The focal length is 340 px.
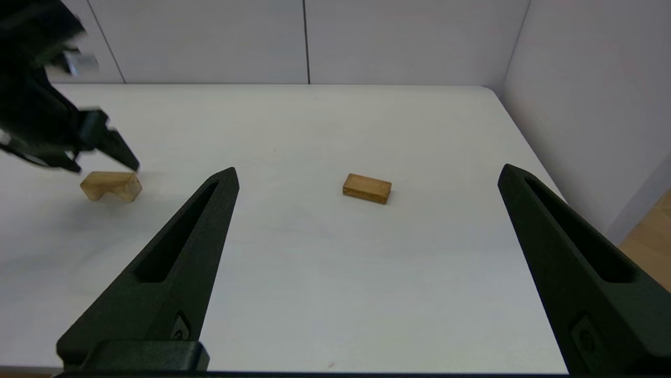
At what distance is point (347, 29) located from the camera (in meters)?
0.62

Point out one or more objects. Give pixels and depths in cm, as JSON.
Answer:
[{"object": "rectangular block", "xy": [367, 188], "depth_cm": 42.7}]

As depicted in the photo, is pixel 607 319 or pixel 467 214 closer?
pixel 607 319

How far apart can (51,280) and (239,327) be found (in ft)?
0.70

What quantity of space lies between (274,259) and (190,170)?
0.701 feet

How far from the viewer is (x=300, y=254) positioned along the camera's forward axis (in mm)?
366

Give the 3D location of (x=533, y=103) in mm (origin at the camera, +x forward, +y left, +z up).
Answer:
(573, -335, 151)

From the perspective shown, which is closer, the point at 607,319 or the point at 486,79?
the point at 607,319

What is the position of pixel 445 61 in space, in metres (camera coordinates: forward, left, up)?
(0.653, -0.211, 0.252)

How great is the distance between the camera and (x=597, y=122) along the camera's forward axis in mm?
424

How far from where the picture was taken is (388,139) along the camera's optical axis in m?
0.54

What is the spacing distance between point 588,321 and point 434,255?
0.29m

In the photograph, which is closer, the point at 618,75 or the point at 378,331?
the point at 378,331

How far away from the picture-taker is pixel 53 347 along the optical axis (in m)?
0.29

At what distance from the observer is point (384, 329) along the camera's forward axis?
302 mm

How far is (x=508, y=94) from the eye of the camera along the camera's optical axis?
0.66m

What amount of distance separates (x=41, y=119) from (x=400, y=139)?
0.44 m

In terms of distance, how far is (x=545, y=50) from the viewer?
53.7 centimetres
